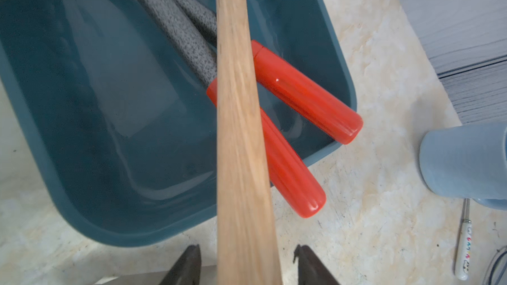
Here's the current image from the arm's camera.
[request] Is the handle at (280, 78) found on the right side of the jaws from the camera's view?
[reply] yes
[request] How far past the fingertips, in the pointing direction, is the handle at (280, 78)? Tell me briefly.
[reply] Approx. 0.090 m.
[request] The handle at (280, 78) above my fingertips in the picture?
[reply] Yes.
